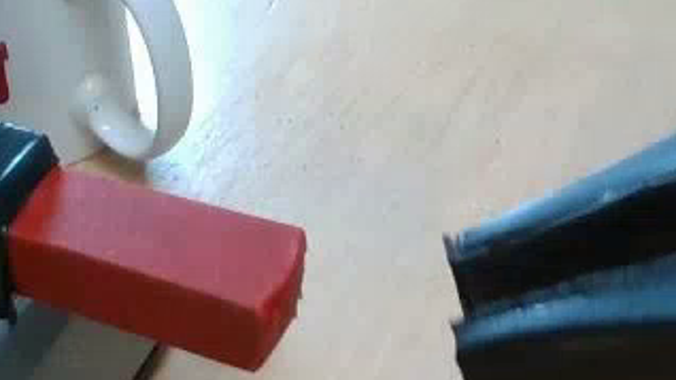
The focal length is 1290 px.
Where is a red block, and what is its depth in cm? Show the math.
Location: (158, 268)
Edge pixels: (12, 227), (297, 305)
Span in pixels = √((297 − 12)² + (305 − 227)²) = 295 px
Actual span ≈ 4.8 cm
Depth = focal length × actual span ÷ span in pixels = 1290 × 4.8 ÷ 295 = 21.0 cm
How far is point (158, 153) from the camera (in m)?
0.440
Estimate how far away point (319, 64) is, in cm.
49.7
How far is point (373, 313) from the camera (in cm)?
40.4
